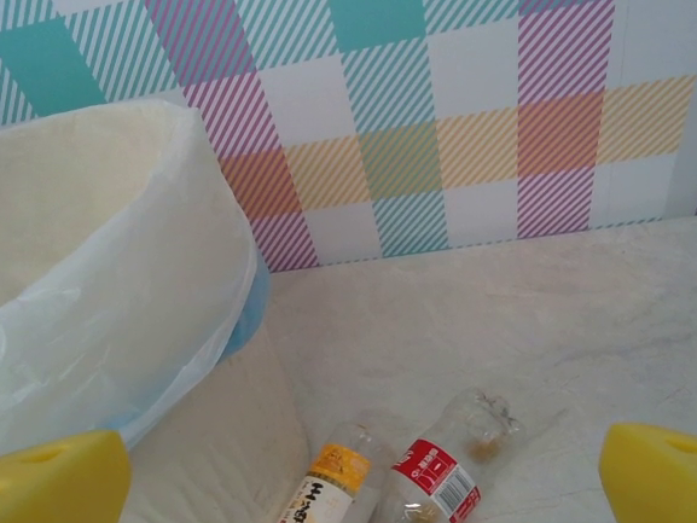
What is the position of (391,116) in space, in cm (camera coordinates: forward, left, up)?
(52.1, -4.8, 15.8)

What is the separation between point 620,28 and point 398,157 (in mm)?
249

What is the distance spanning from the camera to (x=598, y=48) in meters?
0.467

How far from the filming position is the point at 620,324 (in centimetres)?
46.0

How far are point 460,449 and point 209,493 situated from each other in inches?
7.19

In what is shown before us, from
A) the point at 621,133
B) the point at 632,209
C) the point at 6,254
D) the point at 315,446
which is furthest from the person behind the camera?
the point at 632,209

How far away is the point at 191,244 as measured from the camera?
214 mm

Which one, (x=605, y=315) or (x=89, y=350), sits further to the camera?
(x=605, y=315)

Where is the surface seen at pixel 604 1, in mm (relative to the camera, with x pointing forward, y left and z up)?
(442, -239, 243)

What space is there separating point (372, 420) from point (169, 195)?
307mm

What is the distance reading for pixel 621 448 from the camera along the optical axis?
3.35 inches

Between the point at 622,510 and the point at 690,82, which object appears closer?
the point at 622,510

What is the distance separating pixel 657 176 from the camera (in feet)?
1.795

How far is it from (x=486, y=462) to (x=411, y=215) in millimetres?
314

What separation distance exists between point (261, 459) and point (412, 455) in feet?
0.354

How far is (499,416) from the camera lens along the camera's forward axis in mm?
364

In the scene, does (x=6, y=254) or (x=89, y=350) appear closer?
(x=89, y=350)

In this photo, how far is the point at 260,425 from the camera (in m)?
0.311

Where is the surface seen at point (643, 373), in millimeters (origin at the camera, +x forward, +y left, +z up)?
(414, -263, -100)

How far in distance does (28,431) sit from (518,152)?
517mm

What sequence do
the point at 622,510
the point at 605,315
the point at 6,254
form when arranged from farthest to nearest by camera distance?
the point at 605,315 > the point at 6,254 > the point at 622,510

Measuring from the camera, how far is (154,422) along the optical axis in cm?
19.9

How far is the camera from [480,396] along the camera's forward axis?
375mm
